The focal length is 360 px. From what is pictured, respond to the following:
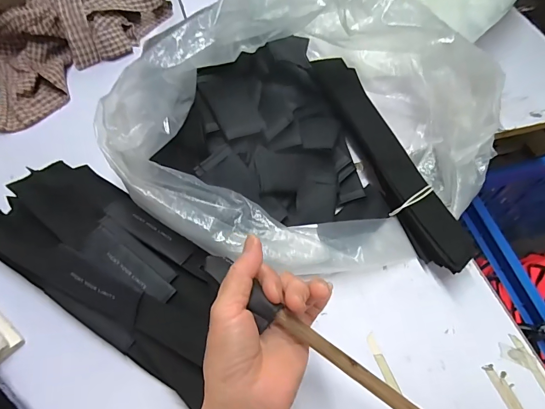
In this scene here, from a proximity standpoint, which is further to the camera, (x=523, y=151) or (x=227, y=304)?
(x=523, y=151)

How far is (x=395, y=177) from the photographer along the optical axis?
1.403 ft

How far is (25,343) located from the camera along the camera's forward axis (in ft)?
1.16

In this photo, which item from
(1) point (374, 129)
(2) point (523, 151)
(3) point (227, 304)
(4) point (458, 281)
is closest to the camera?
(3) point (227, 304)

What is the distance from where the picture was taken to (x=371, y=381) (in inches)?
9.63

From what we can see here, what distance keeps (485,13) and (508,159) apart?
1204 millimetres

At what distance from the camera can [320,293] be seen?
0.25m

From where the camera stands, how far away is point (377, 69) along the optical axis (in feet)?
1.76

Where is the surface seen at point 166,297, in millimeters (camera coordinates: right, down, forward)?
(-99, 88, 335)

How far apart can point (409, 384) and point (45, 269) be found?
0.38 metres

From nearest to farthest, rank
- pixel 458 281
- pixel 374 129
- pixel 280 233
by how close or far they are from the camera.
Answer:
1. pixel 280 233
2. pixel 458 281
3. pixel 374 129

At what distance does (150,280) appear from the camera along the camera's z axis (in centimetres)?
34.5

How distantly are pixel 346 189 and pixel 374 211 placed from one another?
44mm

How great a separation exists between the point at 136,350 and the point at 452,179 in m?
0.40

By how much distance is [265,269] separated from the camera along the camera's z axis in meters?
0.27

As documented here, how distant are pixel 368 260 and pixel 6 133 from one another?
1.633ft

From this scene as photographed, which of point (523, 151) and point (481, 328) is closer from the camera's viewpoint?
point (481, 328)

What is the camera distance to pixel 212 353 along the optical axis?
229 mm

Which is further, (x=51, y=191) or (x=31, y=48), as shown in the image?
(x=31, y=48)

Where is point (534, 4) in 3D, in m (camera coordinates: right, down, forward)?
(0.525, -0.396, 0.742)

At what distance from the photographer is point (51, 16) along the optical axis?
21.73 inches

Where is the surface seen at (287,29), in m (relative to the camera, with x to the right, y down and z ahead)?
(0.017, -0.189, 0.409)

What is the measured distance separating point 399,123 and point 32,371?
0.52 meters
